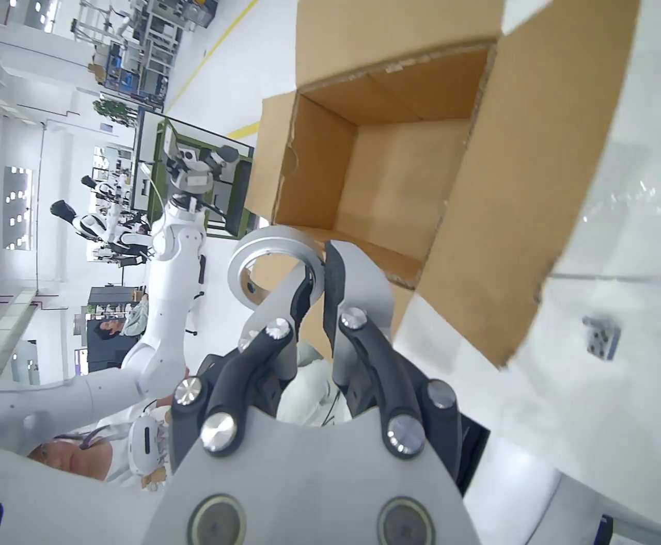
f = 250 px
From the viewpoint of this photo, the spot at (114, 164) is 199.8 inches away.
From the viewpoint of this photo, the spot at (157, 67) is 177.6 inches away.
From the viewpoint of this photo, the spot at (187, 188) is 19.0 inches away.
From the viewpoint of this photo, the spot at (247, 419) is 2.4 inches away.
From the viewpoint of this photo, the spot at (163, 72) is 181.1 inches away.
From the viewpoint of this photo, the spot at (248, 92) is 93.5 inches away.
